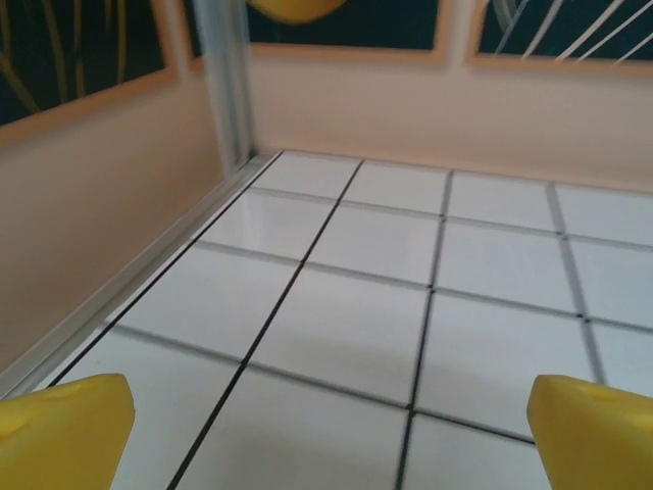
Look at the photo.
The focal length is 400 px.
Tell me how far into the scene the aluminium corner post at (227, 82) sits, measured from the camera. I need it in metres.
0.478 metres
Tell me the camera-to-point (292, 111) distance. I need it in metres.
0.506 metres
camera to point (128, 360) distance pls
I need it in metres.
0.244 metres
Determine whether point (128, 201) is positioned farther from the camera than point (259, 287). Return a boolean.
true
